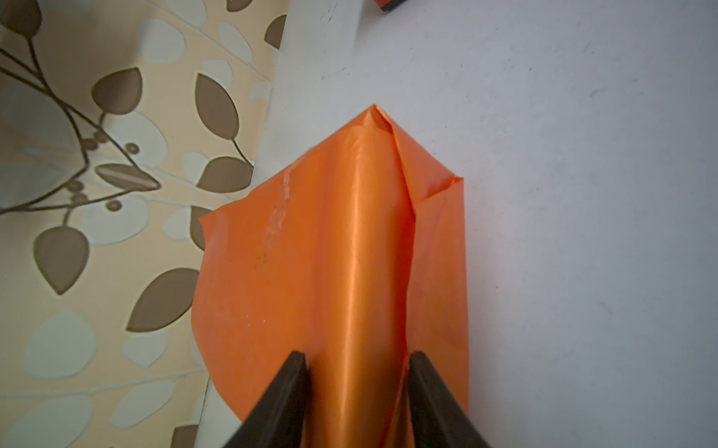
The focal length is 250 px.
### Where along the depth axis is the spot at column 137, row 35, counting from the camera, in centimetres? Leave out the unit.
40.9

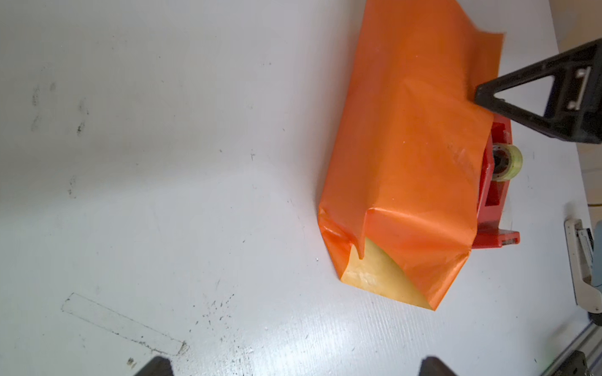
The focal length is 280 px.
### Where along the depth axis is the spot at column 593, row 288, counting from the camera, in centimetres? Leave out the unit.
48.3

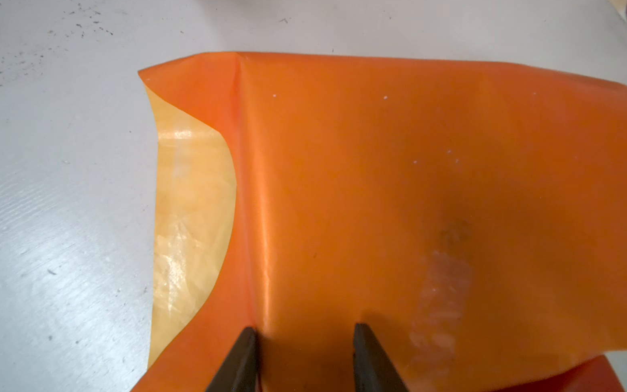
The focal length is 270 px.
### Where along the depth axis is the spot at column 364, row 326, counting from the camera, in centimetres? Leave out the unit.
9.3

